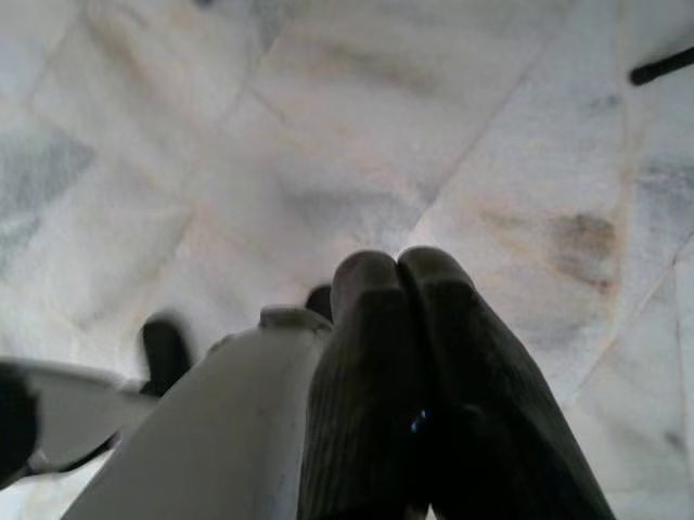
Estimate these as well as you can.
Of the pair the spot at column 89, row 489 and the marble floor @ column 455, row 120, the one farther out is the marble floor @ column 455, row 120.
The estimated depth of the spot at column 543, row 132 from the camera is 23.6 inches.
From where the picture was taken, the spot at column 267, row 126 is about 23.9 inches away.
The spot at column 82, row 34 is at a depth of 24.3 inches.
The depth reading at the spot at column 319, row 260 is 24.2 inches.
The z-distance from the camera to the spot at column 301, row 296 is 24.2 inches.
